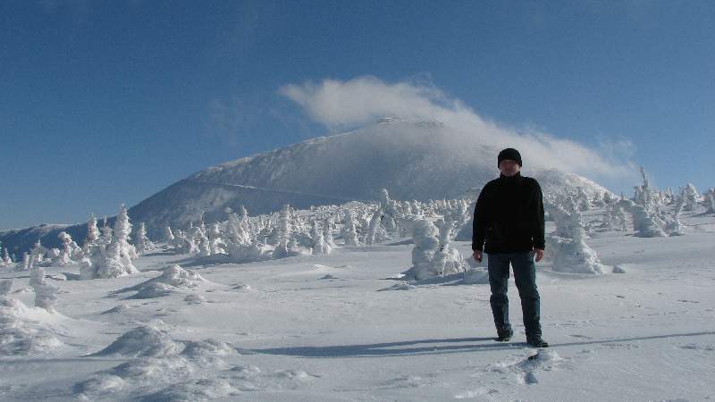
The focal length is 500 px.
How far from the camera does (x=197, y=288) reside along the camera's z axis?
13141 mm

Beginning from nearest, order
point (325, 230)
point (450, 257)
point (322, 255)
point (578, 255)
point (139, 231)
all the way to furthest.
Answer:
point (578, 255)
point (450, 257)
point (322, 255)
point (325, 230)
point (139, 231)

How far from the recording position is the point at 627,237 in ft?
114

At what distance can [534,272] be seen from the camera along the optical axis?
4.33 m

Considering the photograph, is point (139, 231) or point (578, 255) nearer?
point (578, 255)

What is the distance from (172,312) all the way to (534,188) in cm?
504

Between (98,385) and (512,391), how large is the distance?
2.18m

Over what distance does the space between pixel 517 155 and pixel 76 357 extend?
12.4ft

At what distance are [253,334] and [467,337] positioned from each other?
225 centimetres

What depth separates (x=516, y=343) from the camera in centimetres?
400

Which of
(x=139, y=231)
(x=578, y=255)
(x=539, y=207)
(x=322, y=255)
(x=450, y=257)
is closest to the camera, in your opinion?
(x=539, y=207)

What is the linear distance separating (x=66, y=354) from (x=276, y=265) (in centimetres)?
3265

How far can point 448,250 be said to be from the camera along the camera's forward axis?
18297 millimetres

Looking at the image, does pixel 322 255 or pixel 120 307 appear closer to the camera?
pixel 120 307

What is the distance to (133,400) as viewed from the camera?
8.11 feet

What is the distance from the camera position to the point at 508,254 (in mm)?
4352

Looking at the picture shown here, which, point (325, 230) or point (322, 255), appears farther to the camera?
point (325, 230)

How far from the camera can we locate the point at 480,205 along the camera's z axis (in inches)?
178

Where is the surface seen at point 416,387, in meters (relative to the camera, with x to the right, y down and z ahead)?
(0.32, 1.01, 2.69)

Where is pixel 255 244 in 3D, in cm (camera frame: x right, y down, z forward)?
(-939, 398, 4581)

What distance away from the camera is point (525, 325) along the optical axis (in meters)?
4.09

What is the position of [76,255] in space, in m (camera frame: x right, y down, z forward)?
(-33.09, 6.47, 58.78)

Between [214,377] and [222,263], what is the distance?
44.1m
